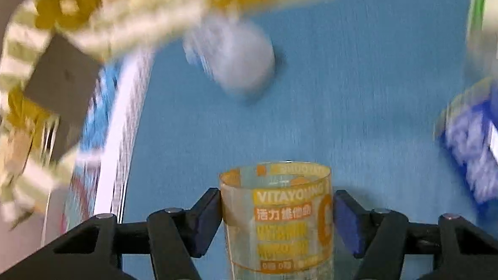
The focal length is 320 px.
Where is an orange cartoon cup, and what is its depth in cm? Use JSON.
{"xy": [278, 220], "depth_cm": 11.3}
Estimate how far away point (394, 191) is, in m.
0.21
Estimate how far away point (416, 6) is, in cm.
26.3
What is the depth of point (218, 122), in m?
0.31
